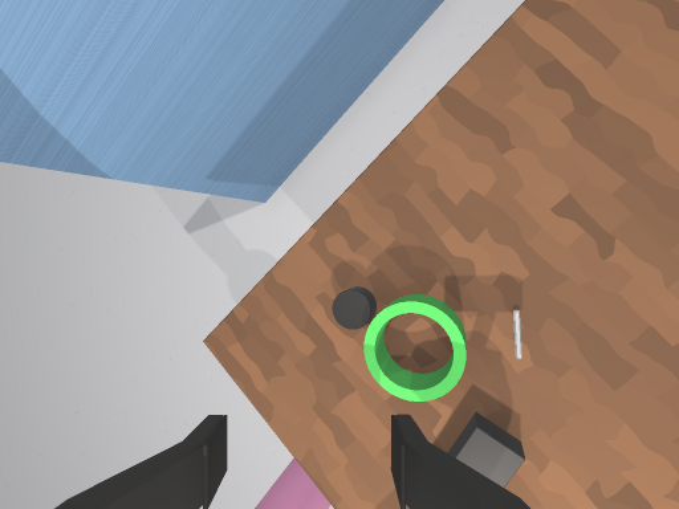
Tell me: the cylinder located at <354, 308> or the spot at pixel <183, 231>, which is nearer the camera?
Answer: The cylinder located at <354, 308>.
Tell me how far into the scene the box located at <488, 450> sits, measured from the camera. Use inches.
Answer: 14.9 in.
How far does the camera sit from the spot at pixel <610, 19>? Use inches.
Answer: 14.2 in.
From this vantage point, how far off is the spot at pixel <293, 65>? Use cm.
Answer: 76.8 cm.
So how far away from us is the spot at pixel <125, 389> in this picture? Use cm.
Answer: 136.5 cm.
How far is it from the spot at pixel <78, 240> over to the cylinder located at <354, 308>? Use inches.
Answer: 53.5 in.
